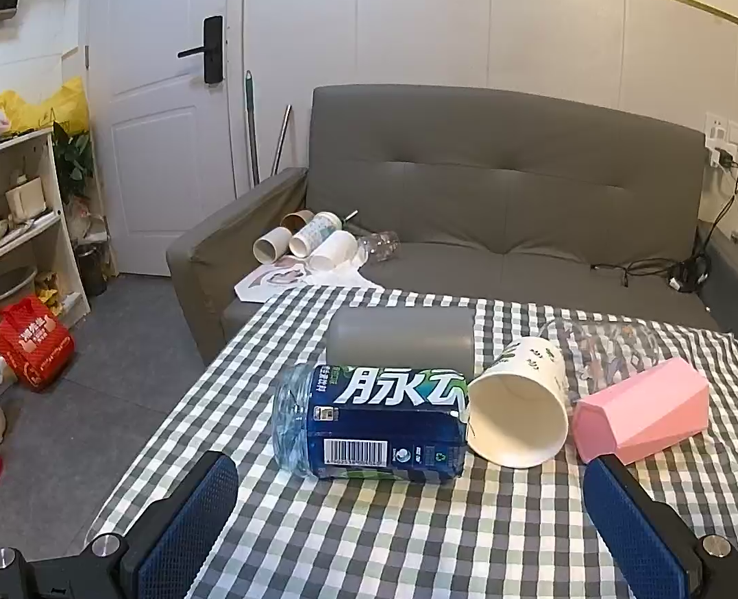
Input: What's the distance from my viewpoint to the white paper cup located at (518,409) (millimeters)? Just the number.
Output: 253
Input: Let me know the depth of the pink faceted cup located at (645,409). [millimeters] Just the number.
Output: 223
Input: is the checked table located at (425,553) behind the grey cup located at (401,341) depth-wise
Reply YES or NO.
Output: NO
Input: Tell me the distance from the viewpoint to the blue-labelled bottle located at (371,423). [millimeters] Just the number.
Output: 219
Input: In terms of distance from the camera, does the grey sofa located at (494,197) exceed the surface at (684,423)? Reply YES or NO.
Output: YES
